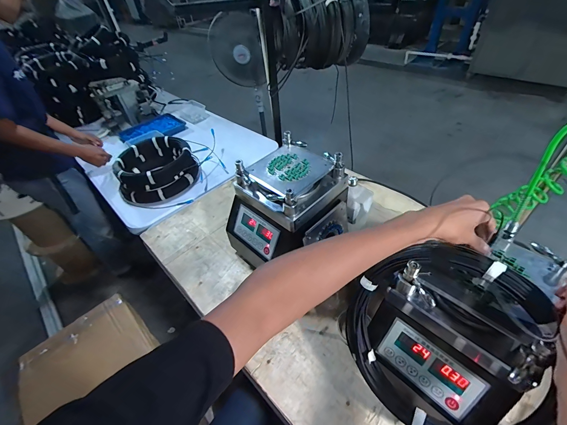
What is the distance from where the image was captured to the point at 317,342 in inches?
25.87

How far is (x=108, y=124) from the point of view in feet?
5.74

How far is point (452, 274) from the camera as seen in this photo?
0.45 m

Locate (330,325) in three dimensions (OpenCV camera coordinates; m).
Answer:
(0.115, 0.278, 0.681)

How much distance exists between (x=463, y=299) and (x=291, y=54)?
1036 mm

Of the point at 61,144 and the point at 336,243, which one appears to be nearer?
the point at 336,243

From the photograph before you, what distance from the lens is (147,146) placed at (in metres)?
1.25

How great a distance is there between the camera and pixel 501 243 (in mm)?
526

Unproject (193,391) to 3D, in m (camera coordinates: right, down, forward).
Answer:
(-0.075, 0.149, 0.231)

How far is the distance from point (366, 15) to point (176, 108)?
1.26 meters

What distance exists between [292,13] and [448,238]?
1.00 m

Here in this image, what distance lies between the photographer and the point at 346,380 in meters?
0.59

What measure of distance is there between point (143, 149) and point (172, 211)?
384mm

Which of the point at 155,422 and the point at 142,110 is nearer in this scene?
the point at 155,422

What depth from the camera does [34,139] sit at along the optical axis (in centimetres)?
109.7

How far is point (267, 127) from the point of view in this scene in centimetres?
229.5

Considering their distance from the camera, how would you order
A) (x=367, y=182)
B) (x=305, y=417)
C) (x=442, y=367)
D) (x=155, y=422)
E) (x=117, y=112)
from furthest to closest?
(x=117, y=112) > (x=367, y=182) > (x=305, y=417) > (x=442, y=367) > (x=155, y=422)

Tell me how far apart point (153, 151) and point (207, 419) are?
1.07 m

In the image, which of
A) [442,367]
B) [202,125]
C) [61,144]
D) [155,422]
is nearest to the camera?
[155,422]

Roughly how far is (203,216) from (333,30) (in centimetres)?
85.9

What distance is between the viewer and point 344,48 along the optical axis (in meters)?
1.13

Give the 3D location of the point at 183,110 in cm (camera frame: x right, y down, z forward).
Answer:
(-66.6, -67.3, 184.3)
